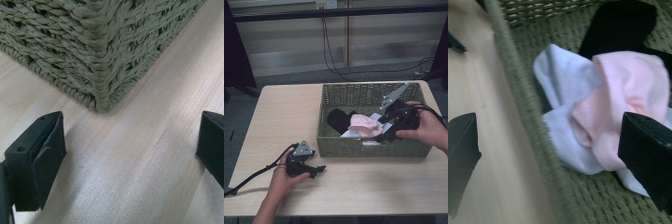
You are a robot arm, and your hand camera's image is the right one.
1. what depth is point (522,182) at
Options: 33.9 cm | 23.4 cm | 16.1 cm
23.4 cm
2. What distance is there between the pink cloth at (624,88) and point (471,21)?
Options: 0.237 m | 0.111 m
0.237 m
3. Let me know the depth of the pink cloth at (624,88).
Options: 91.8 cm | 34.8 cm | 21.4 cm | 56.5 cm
21.4 cm
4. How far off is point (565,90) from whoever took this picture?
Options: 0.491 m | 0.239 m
0.239 m
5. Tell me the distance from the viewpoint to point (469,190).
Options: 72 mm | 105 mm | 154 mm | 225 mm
225 mm
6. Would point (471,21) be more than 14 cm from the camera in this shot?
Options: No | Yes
Yes
